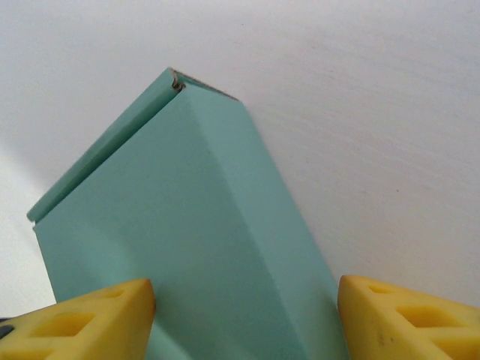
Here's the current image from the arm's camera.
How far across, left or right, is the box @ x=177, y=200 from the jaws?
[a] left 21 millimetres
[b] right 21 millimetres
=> a
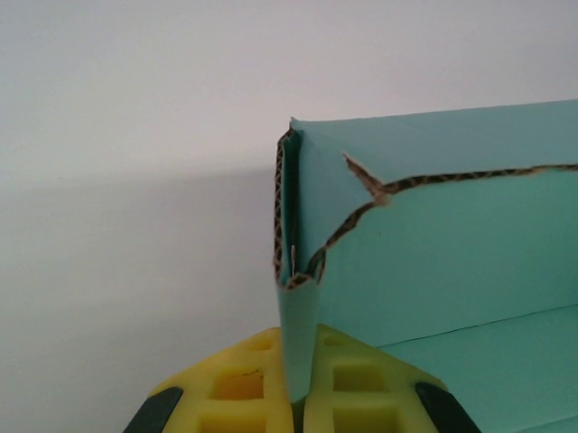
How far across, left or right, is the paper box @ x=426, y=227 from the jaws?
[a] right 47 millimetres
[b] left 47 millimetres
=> a
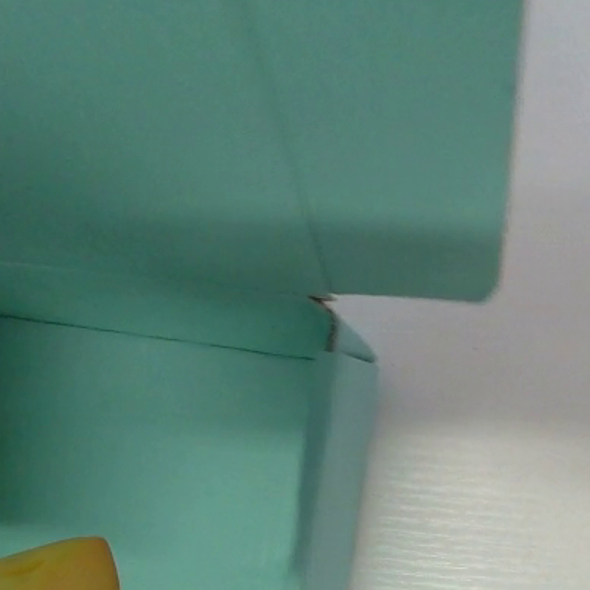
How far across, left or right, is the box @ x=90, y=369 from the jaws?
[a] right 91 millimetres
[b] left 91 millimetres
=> b
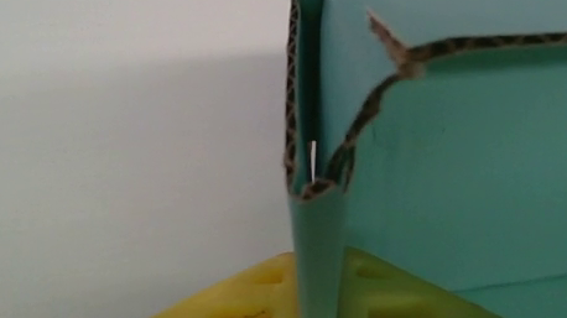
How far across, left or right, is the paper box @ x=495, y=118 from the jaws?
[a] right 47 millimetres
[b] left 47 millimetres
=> a
